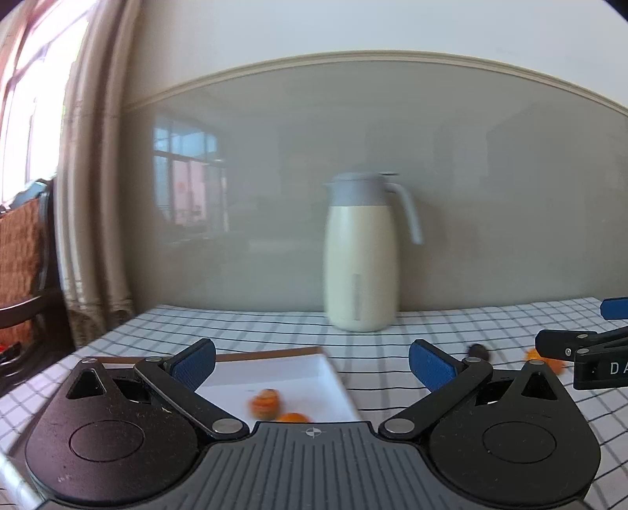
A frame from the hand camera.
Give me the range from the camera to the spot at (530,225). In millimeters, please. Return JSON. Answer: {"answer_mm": 520}
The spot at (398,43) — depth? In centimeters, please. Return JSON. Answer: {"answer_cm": 49.2}
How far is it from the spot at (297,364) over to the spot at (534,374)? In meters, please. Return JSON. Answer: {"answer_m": 0.304}
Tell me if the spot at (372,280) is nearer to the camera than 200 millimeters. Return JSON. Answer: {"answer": false}
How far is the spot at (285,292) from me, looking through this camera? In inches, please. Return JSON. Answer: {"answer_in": 24.6}
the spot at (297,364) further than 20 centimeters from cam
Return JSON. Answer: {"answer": true}
